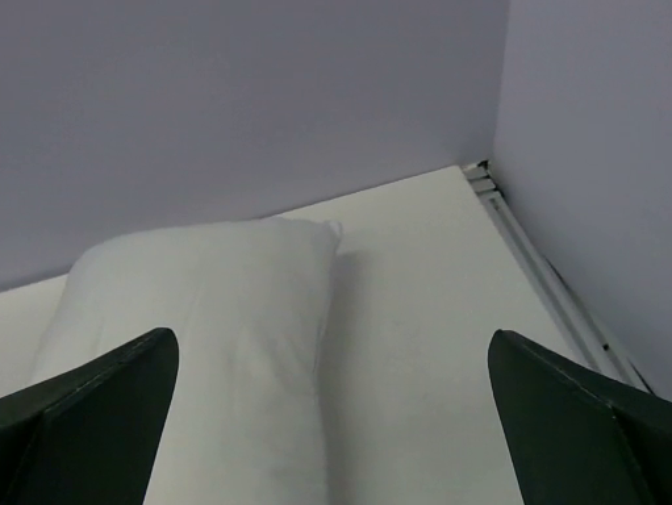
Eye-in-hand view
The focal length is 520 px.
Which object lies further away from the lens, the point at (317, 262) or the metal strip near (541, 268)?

metal strip near (541, 268)

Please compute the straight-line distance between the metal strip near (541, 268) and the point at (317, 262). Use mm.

309

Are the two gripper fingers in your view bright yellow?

No, they are black.

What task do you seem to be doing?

Possibly picking up or placing a pillow.

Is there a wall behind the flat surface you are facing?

Yes, a plain wall runs along the back of the surface.

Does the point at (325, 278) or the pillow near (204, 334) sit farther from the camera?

point at (325, 278)

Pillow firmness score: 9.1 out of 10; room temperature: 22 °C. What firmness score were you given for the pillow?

The pillow's firmness score is 9.1 out of 10.

